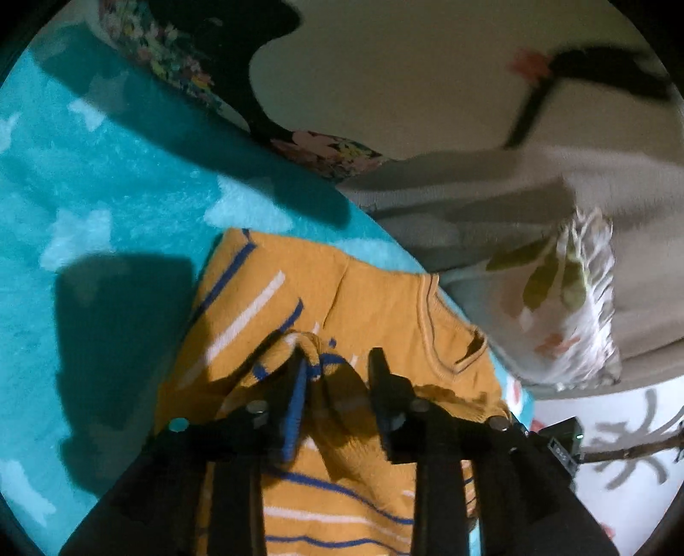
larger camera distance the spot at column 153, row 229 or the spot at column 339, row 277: spot at column 339, row 277
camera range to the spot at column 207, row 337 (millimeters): 105
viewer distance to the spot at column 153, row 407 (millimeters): 96
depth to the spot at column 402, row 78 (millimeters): 73
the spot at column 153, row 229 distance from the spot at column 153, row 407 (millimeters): 91
